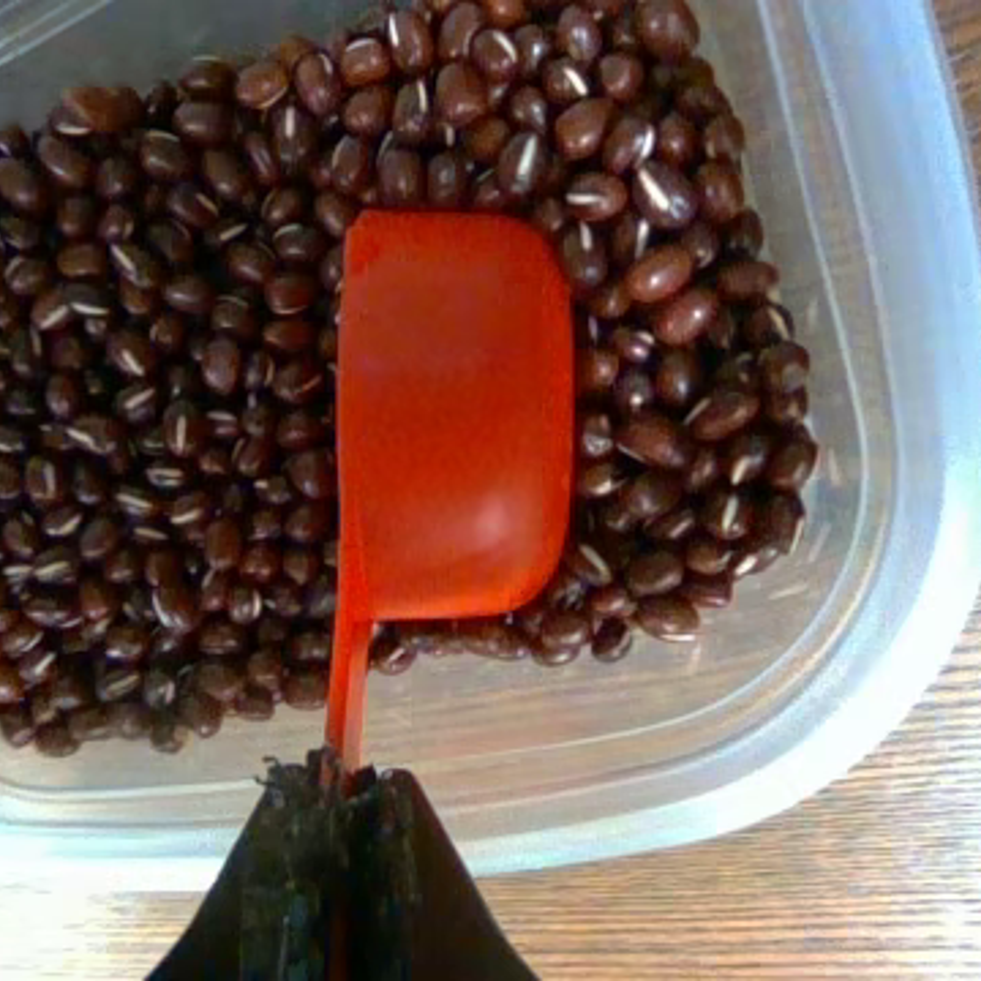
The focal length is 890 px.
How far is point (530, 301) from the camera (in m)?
0.109
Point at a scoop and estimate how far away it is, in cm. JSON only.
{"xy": [456, 336], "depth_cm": 10.8}
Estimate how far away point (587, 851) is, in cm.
9.4
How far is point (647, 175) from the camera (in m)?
0.109
